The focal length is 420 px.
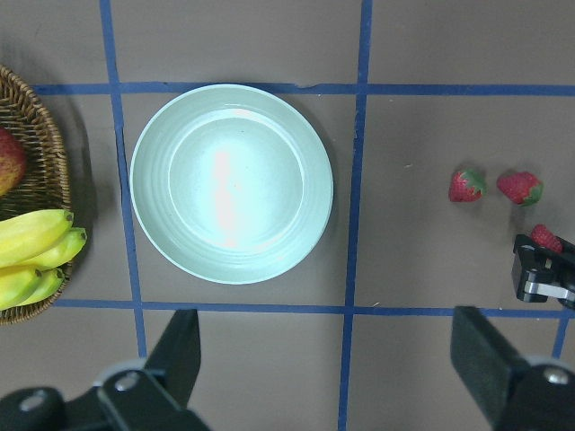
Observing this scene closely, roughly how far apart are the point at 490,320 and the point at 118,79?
0.463 metres

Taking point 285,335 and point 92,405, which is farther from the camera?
point 285,335

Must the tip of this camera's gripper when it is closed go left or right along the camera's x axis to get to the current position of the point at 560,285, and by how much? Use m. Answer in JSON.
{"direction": "right", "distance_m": 0.205}

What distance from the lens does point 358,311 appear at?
18.39 inches

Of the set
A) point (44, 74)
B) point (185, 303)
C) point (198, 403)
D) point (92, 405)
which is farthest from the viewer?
point (198, 403)

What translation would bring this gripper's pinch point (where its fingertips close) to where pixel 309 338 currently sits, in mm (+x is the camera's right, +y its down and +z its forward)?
(5, 104, 321)

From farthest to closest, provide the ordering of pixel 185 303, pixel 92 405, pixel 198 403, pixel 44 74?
pixel 198 403
pixel 185 303
pixel 44 74
pixel 92 405

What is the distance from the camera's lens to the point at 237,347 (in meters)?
0.486

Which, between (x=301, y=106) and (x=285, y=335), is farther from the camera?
(x=285, y=335)

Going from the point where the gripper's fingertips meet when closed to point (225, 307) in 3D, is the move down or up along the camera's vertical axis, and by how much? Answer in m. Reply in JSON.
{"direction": "down", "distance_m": 0.066}

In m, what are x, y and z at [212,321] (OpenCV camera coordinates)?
(-0.093, 0.123, 0.477)

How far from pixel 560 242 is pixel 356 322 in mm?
222

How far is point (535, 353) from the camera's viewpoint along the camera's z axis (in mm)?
475

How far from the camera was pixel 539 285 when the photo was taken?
335 millimetres

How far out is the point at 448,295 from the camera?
458 mm

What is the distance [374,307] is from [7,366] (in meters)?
0.445

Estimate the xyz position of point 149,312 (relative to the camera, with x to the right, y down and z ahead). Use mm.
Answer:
(-165, 111, 477)

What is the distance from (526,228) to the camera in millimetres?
433

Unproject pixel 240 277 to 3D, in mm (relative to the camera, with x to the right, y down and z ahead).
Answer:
(-56, 66, 434)

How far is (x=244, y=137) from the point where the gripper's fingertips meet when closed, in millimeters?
281

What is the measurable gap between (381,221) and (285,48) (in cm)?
19.4

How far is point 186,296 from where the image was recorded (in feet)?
1.539

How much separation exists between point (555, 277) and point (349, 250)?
18.7 centimetres

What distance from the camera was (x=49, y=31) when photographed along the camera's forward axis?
1.291 ft

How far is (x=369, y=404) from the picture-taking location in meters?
0.504

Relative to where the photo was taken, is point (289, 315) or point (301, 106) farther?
point (289, 315)

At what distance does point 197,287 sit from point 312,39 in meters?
0.283
